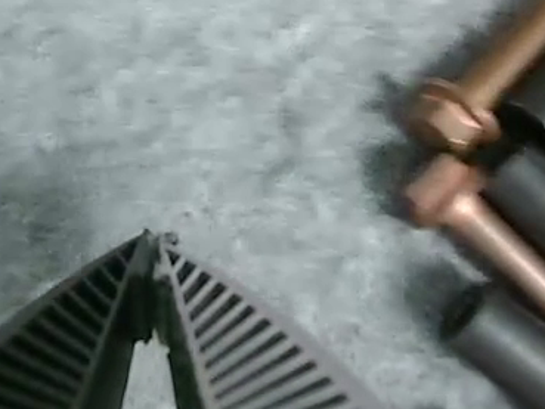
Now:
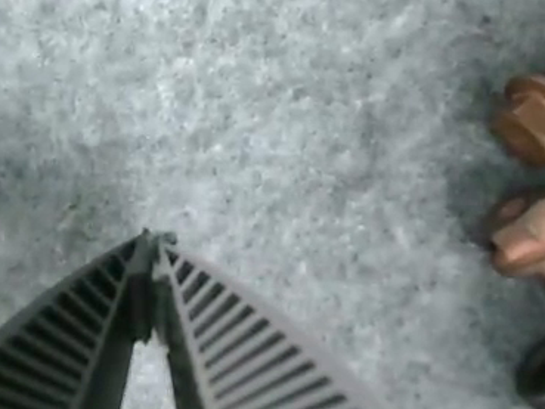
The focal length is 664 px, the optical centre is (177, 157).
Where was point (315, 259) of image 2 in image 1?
[250, 237]
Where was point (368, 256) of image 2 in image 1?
[298, 232]
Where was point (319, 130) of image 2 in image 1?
[245, 124]
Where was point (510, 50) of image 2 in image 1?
[402, 48]
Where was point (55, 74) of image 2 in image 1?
[16, 90]
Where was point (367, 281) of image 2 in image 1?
[299, 254]
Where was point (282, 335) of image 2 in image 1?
on the gripper
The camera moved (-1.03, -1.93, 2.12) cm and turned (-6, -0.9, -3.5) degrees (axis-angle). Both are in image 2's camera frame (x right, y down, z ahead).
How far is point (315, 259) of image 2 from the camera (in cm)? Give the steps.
Same point in image 1: (250, 237)
Lens distortion: small
Without the rotation = (250, 237) rotated by (6, 0.9, 3.5) degrees = (257, 172)
Shift in y = 172 - 259 = -87 px
Pixels from centre = 172 - 157 = 15 px
Depth = (focal length * move down - pixels from centre * move ahead) / shift = (664 * (-1.93) - 15 * 2.12) / (-87) = (-1281.52 - 31.8) / (-87) = -1313.32 / (-87) = 15.1 cm
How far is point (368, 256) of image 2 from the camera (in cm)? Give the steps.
Same point in image 1: (298, 232)
Lens distortion: small
Without the rotation = (298, 232) rotated by (6, 0.9, 3.5) degrees = (305, 170)
Shift in y = 170 - 256 = -86 px
Pixels from centre = 170 - 157 = 13 px
Depth = (focal length * move down - pixels from centre * move ahead) / shift = (664 * (-1.93) - 13 * 2.12) / (-86) = (-1281.52 - 27.56) / (-86) = -1309.08 / (-86) = 15.2 cm
